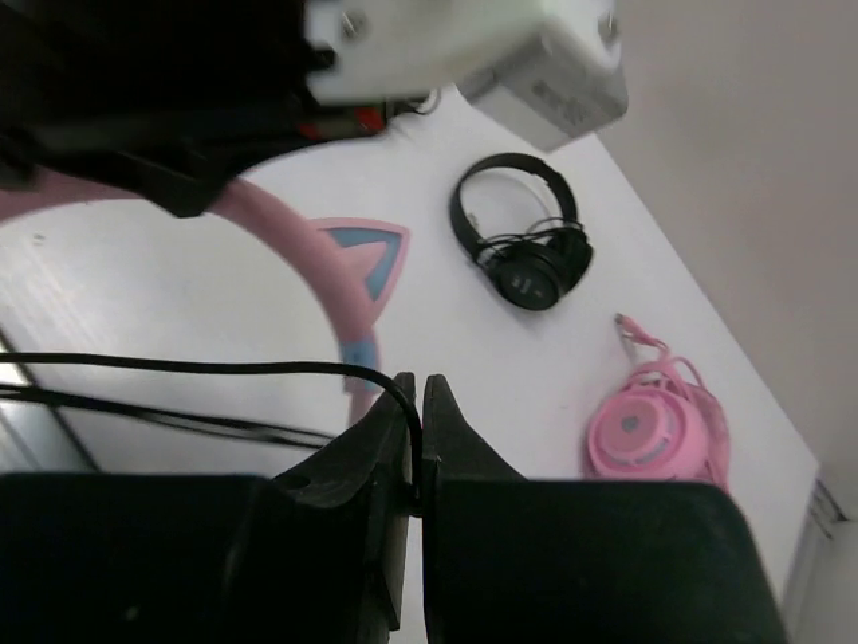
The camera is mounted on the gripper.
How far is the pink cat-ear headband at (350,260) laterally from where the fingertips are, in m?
0.034 meters left.
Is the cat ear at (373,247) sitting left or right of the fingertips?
Left.
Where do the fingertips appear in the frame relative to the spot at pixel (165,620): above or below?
Above.
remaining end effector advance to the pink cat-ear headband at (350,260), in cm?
8.7 centimeters.
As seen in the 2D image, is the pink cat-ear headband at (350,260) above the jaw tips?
Yes.
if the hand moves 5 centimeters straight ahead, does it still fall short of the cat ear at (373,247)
Yes.
